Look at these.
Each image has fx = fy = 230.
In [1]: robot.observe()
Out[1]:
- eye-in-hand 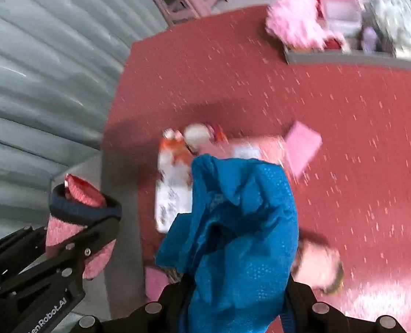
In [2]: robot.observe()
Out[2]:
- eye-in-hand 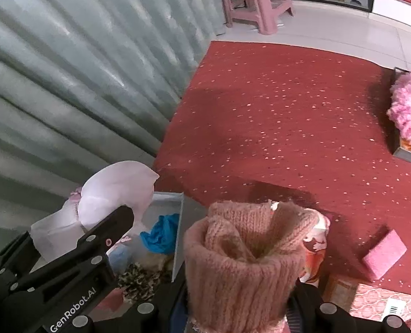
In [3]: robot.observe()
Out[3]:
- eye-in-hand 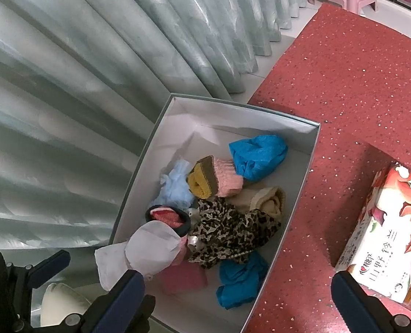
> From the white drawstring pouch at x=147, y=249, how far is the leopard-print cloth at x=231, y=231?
In the real scene, the white drawstring pouch at x=147, y=249 and the leopard-print cloth at x=231, y=231 are separated by 10.5 cm, point to point.
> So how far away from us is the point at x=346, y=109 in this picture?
Measured from the camera, the point at x=346, y=109 is 30.7 cm away.
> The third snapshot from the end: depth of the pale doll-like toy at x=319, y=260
As far as I can tell, the pale doll-like toy at x=319, y=260 is 21.5 cm from the camera.
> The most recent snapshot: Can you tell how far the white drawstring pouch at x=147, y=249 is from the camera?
The distance from the camera to the white drawstring pouch at x=147, y=249 comes out to 23.9 cm.
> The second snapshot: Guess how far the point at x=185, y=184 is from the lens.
The estimated depth of the point at x=185, y=184 from the camera is 40.6 cm.
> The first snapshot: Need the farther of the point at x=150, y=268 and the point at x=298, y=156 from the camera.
Between the point at x=150, y=268 and the point at x=298, y=156, the object deeper in the scene is the point at x=150, y=268.
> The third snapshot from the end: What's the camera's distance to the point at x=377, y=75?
Seen from the camera, the point at x=377, y=75 lies at a depth of 28.7 cm.
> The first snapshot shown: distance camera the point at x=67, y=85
The distance from the camera to the point at x=67, y=85 is 77.7 cm.
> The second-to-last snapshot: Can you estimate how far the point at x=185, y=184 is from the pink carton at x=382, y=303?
The actual distance between the pink carton at x=382, y=303 and the point at x=185, y=184 is close to 34.8 cm.
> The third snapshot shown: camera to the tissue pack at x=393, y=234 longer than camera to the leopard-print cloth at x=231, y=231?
No
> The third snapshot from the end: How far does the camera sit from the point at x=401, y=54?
Seen from the camera, the point at x=401, y=54 lies at a depth of 24.8 cm.
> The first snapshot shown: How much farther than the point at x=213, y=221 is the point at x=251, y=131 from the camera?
The point at x=251, y=131 sits deeper in the scene than the point at x=213, y=221, by 25.4 cm.
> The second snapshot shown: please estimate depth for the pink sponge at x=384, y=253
The distance from the camera to the pink sponge at x=384, y=253 comes out to 23.3 cm.
